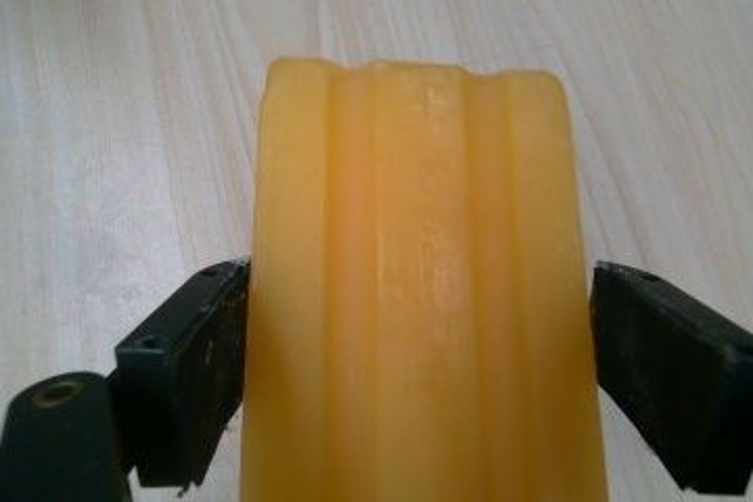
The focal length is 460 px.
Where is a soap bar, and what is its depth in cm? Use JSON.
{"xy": [421, 392], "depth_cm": 7.4}
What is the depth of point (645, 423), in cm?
7.6
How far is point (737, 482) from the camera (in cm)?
6.5
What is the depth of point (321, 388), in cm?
7.6
